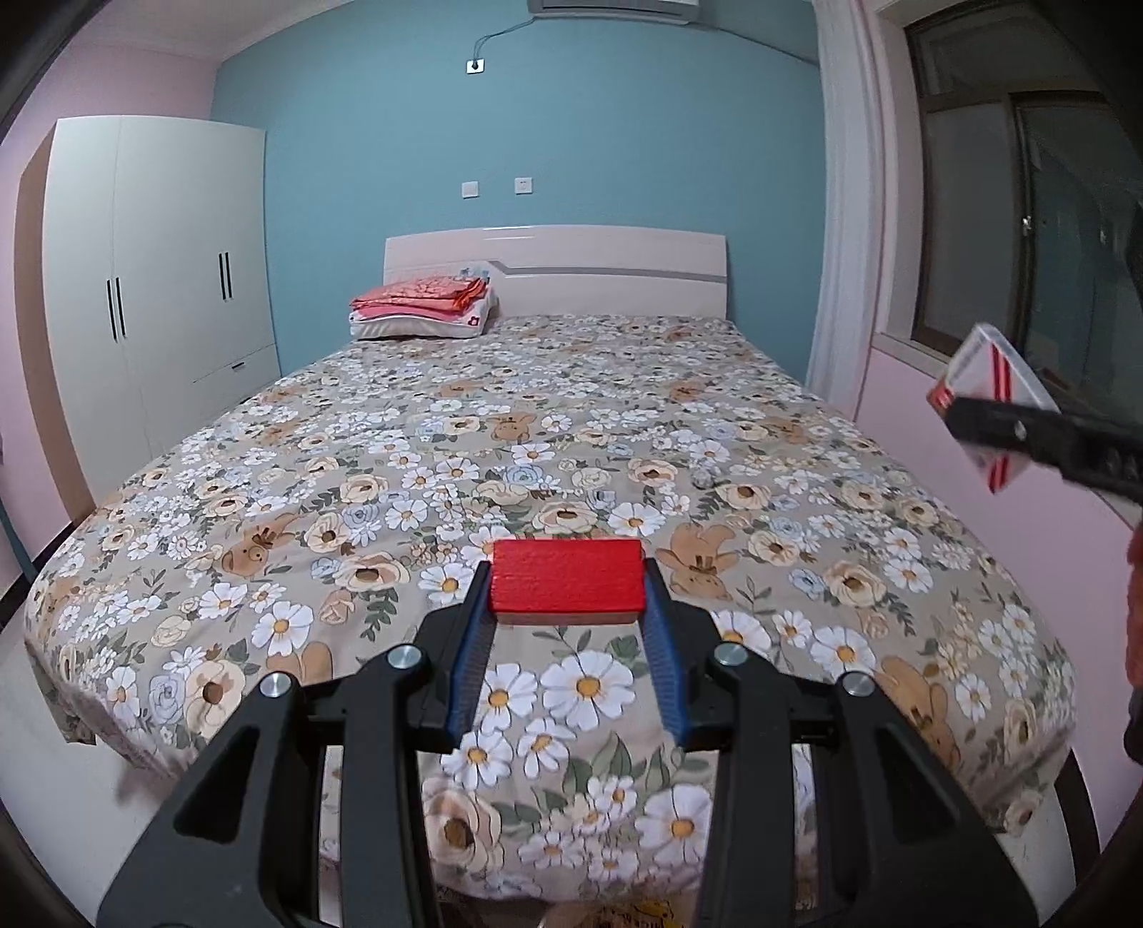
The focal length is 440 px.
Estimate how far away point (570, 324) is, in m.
1.851
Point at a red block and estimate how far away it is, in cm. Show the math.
Pixel: (549, 581)
Opposite edges: (491, 582), (643, 582)
Size in pixels = 643 - 491 = 152 px
Actual size ≈ 3.8 cm
Depth = focal length * actual size / size in pixels = 440 * 3.8 / 152 = 11.0 cm
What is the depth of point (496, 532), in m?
0.555
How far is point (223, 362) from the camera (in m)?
1.764
